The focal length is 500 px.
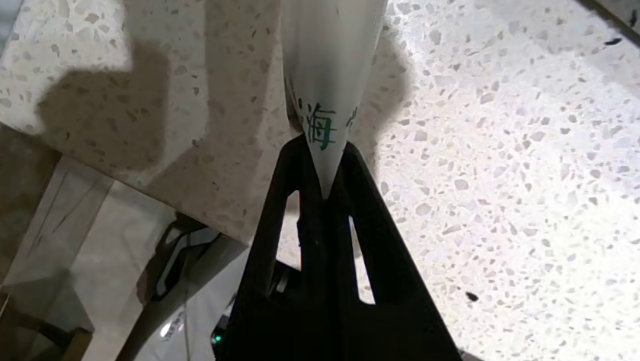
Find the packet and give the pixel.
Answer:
(338,17)

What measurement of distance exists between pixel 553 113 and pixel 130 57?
6.30 inches

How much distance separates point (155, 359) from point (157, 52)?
93.0 cm

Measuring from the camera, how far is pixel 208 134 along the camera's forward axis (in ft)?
0.609

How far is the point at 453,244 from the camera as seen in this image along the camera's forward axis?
21.4 cm

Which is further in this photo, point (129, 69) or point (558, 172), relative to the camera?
point (558, 172)

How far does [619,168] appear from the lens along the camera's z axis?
0.686 ft

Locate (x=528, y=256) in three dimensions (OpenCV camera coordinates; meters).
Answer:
(0.088, 0.032, 0.220)

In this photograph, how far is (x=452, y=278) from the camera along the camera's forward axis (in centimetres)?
22.0

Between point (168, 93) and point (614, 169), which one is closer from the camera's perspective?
point (168, 93)

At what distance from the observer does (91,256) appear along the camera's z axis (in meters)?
1.177

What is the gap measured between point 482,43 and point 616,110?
0.061 meters

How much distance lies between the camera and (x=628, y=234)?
220mm

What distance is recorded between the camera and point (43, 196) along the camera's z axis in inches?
18.50

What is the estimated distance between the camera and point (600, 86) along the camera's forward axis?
7.75 inches

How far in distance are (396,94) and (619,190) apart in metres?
0.103

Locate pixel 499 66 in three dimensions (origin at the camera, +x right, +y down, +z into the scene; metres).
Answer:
(0.066, -0.042, 0.189)
